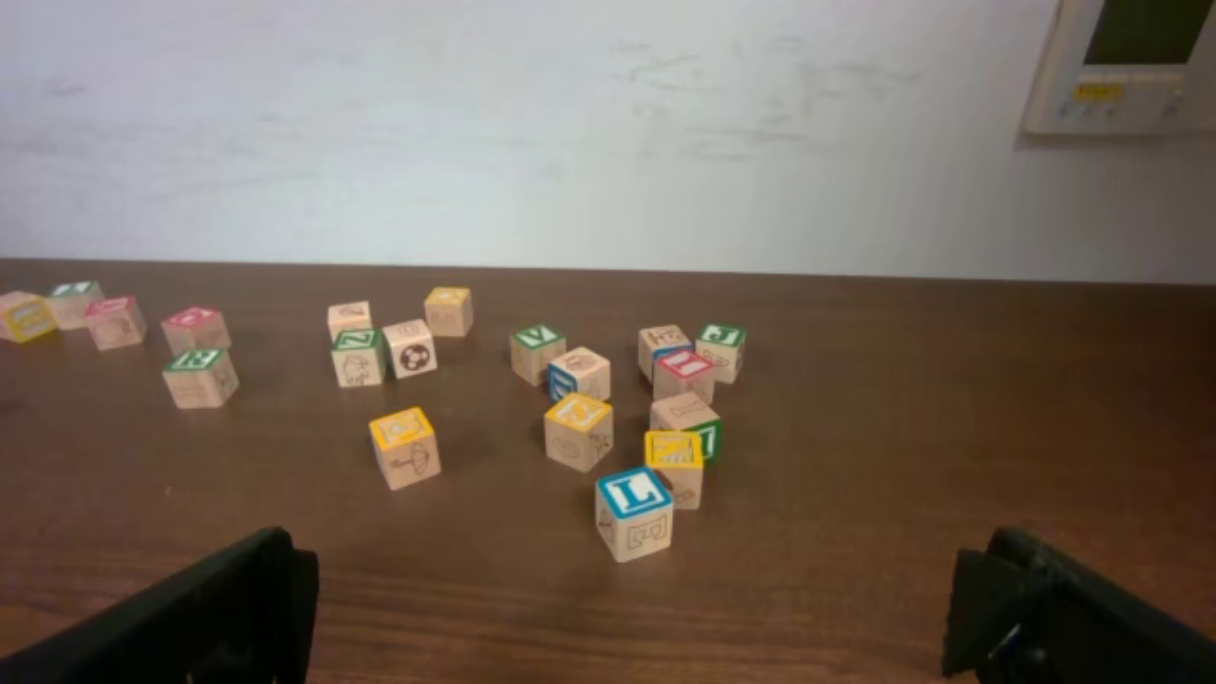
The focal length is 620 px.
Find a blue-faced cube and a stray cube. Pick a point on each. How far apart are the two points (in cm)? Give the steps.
Blue-faced cube: pixel (580, 369), depth ~ 40.1 cm
Stray cube: pixel (635, 512), depth ~ 29.5 cm
Gap across the image ~ 7.0 cm
Depth gap = 40.1 - 29.5 = 10.6 cm
Total distance = sqrt(gap across the image**2 + depth gap**2) = sqrt(7.0**2 + 10.6**2) = 12.7 cm
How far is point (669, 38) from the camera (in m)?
0.520
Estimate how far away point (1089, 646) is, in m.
0.068
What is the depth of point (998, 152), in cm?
54.6
